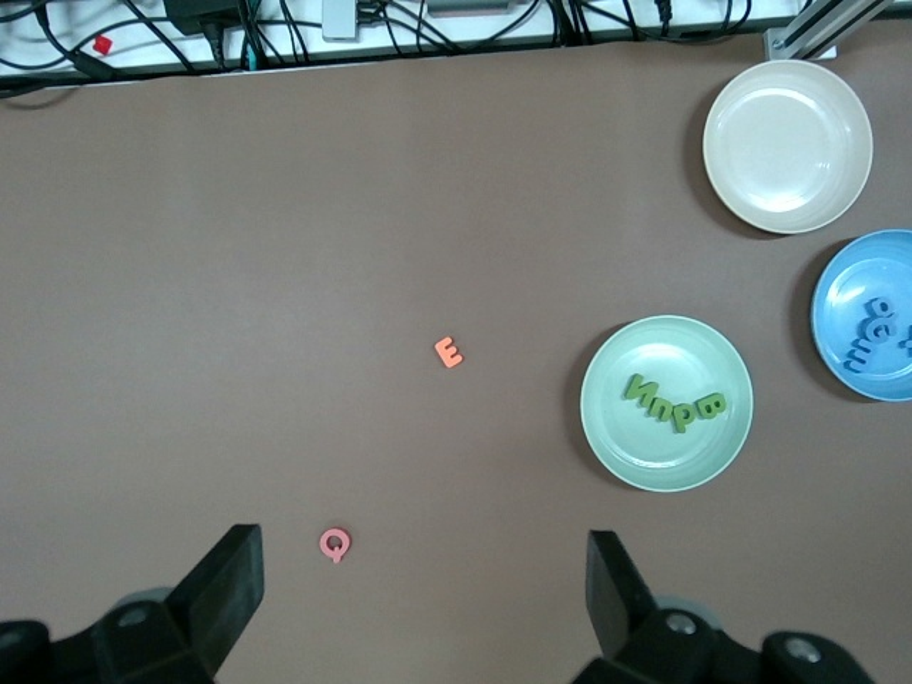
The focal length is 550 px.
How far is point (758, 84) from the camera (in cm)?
63.9
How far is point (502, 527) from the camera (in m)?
0.634
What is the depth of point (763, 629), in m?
0.645
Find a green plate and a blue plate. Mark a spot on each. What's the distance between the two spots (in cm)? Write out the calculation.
Green plate: at (663, 456), depth ≈ 63.4 cm
Blue plate: at (841, 278), depth ≈ 64.1 cm
Gap across the image ≈ 29.6 cm
Depth gap = 64.1 - 63.4 = 0.7 cm
Straight-line distance = sqrt(gap across the image^2 + depth gap^2) = sqrt(29.6^2 + 0.7^2) = 29.6 cm
